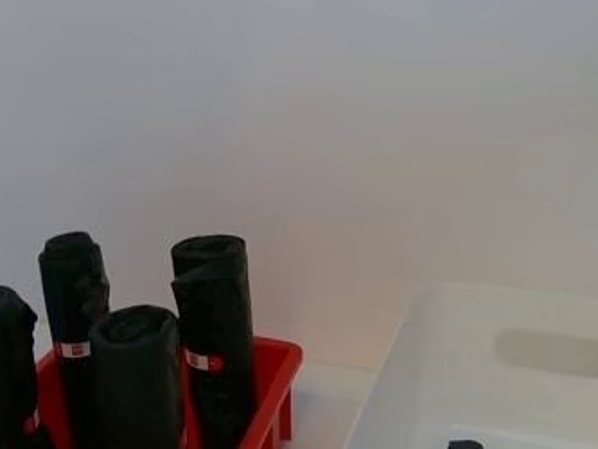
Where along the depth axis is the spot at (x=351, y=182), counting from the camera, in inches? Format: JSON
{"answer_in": 22.0}
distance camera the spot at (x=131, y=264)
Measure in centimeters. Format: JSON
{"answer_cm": 64.1}
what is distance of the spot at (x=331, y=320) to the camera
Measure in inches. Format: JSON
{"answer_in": 23.9}
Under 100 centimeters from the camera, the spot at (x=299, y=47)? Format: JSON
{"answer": true}
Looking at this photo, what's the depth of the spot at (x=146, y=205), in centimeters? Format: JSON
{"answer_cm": 61.4}
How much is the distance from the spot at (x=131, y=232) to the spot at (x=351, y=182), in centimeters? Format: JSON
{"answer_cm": 20.6}
